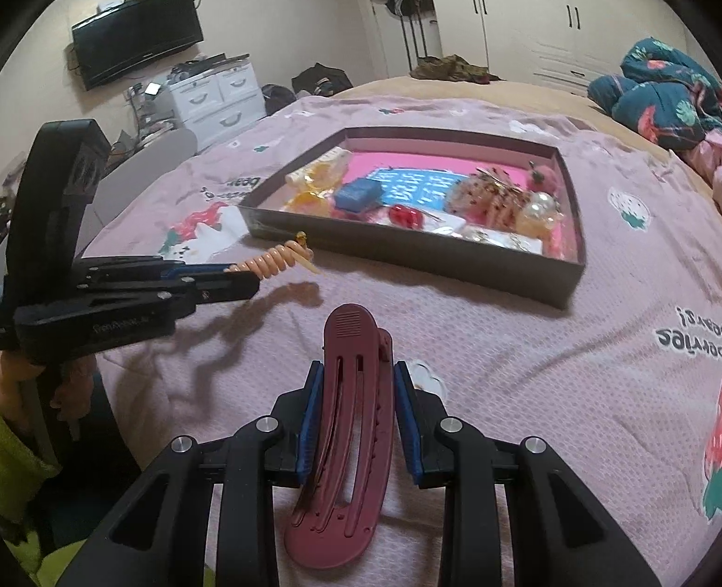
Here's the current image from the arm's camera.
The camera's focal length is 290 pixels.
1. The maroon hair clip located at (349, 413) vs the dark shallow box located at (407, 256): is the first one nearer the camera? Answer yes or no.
Yes
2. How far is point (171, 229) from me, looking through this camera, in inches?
Approximately 13.2 in.
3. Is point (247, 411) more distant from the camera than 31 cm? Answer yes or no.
No
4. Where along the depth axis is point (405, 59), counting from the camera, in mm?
It's roughly 2410 mm from the lens.
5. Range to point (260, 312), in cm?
Approximately 19.5 cm.
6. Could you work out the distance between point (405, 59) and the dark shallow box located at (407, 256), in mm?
Close to 3472 mm.
